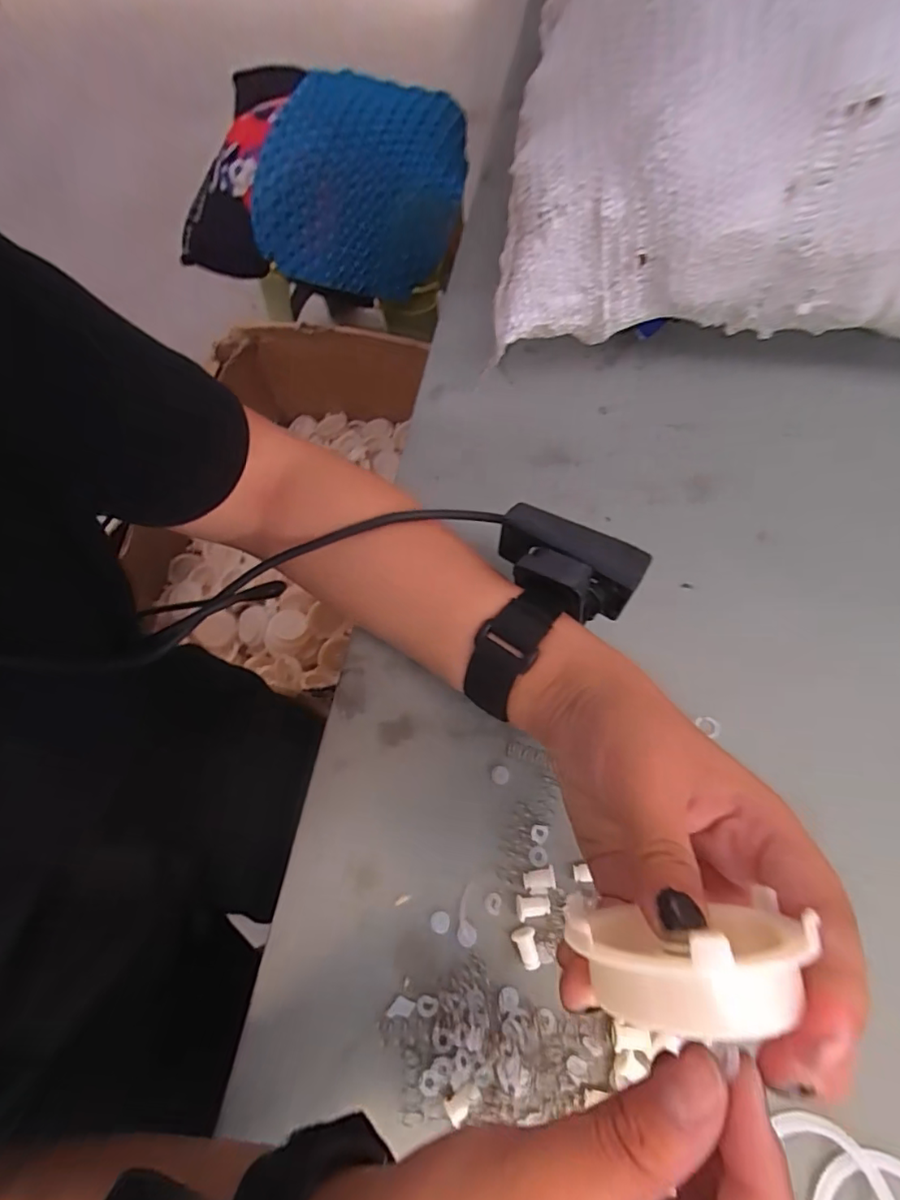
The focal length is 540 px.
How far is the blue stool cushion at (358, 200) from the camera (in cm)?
82.0
